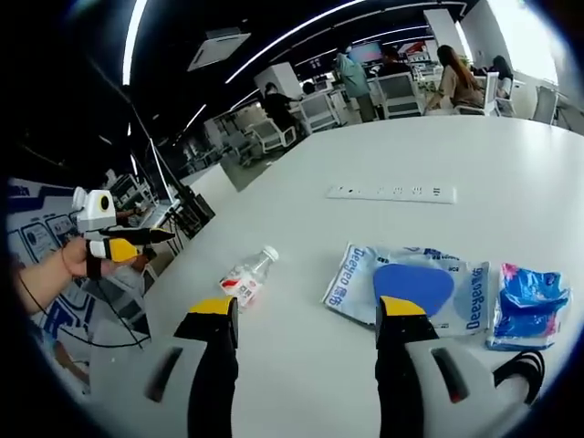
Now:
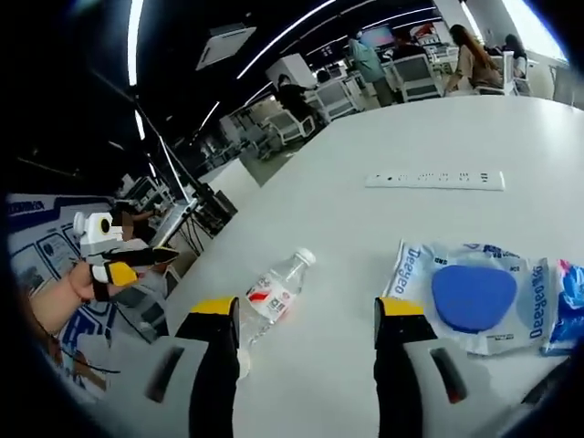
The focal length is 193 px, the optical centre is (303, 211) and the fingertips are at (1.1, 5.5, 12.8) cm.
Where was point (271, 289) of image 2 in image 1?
[240, 277]
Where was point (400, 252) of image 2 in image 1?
[346, 251]
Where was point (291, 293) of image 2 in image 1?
[257, 282]
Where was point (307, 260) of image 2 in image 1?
[272, 256]
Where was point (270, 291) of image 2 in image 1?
[240, 279]
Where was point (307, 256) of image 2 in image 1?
[272, 253]
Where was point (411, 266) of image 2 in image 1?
[355, 263]
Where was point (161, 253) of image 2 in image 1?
[157, 234]
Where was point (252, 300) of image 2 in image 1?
[225, 286]
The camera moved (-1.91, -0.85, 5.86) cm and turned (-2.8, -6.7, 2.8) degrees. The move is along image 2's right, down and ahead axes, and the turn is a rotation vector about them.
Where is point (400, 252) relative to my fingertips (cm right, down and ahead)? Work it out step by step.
In image 1: (346, 251)
Lens distortion: too large to triangulate
Depth by eye ≈ 20.8 cm
Right of the camera ≈ 11.6 cm
Down from the camera ≈ 4.9 cm
From the fingertips = (right, down, depth) - fingertips = (11.6, 4.9, 20.8) - (1.1, 5.5, 12.8) = (10.5, -0.6, 8.0) cm
Between the fingers? no
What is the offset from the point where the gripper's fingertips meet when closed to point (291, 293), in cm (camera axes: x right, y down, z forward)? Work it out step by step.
In image 1: (257, 282)
Lens distortion: small
Without the rotation = (257, 282) rotated by (2.8, 6.7, -2.8) degrees = (284, 272)
Disparity in y = 272 - 293 = -21 px
Pixels from centre = 272 - 211 = 61 px
Depth = (focal length · move down - pixels from centre · move ahead) / disparity = (193 · (-0.85) - 61 · 5.86) / (-21) = (-164.05 - 357.46) / (-21) = -521.51 / (-21) = 24.8 cm
Right of the camera ≈ -1.6 cm
Down from the camera ≈ 11.2 cm
From the fingertips = (right, down, depth) - fingertips = (-1.6, 11.2, 24.8) - (1.1, 5.5, 12.8) = (-2.7, 5.7, 12.0) cm
Between the fingers? no
